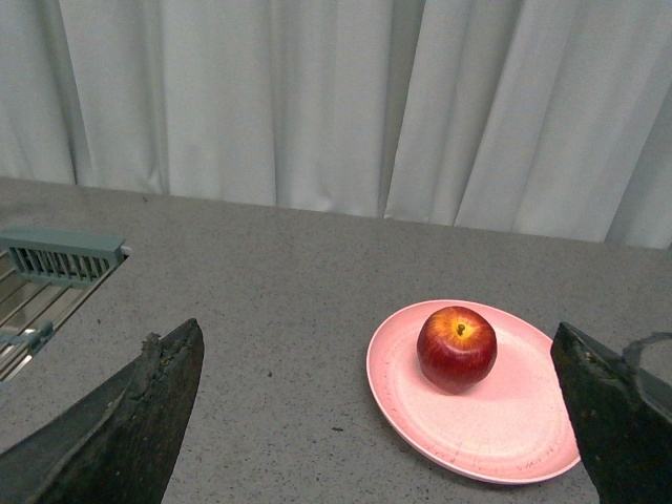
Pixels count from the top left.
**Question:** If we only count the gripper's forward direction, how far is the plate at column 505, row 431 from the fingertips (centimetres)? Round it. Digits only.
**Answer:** 18

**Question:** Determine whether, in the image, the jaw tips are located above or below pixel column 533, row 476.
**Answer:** above

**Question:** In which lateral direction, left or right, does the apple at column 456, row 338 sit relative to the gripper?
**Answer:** right

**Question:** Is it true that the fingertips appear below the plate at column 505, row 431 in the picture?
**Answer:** no

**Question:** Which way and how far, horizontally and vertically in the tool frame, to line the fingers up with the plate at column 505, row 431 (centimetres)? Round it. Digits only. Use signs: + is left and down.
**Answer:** -15, 28

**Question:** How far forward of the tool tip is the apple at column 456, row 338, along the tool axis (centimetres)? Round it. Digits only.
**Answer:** 23

